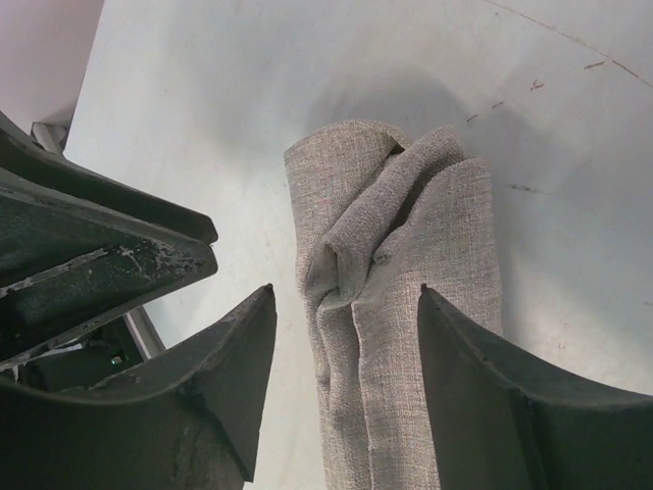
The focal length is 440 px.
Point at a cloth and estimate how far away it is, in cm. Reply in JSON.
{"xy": [390, 194], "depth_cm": 14.8}
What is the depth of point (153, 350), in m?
0.35
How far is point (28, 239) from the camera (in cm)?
14.5
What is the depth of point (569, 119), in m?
0.15
